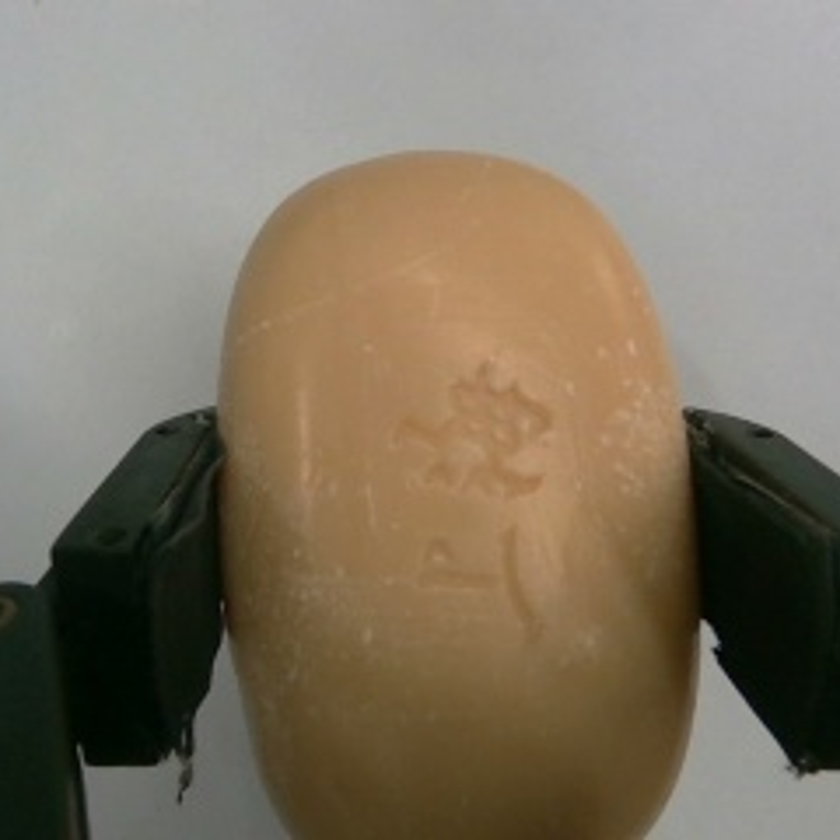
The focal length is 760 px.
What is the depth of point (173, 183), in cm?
17.2
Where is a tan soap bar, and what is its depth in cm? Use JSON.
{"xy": [460, 561], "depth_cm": 7.6}
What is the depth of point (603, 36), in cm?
19.7
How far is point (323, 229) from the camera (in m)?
0.09
